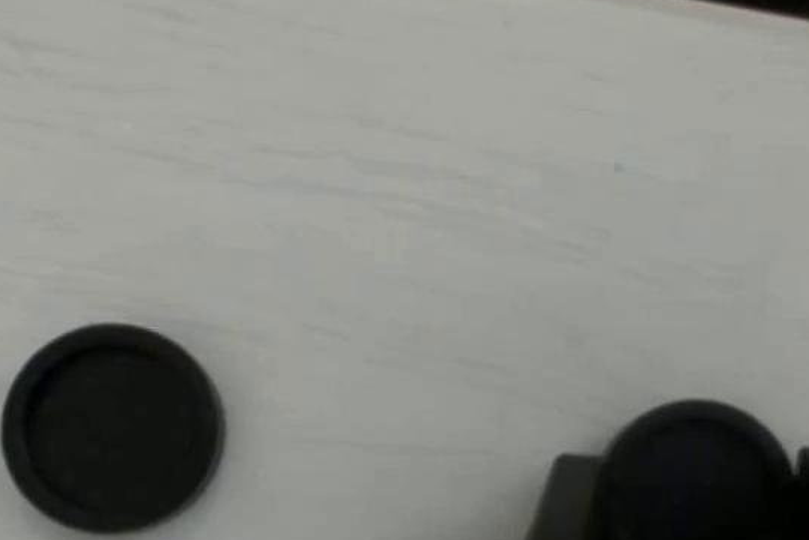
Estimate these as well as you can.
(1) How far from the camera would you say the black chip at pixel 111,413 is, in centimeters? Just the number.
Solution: 16.2
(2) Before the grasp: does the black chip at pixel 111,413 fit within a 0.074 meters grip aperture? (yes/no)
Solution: Yes
